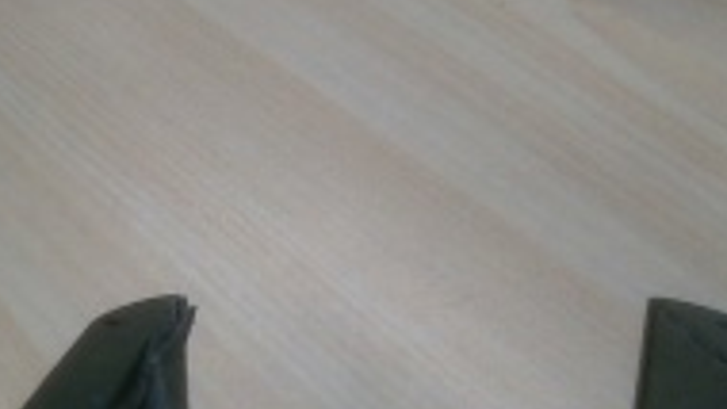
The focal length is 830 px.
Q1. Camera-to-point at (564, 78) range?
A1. ~18.6 centimetres

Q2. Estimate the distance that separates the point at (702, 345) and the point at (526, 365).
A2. ~6.2 centimetres

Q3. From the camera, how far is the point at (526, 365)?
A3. ~14.8 centimetres

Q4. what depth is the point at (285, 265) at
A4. ~16.5 centimetres

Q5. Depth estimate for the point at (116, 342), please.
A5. ~8.4 centimetres

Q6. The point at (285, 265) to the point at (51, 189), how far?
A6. ~5.8 centimetres

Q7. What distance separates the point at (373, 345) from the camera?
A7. ~15.3 centimetres

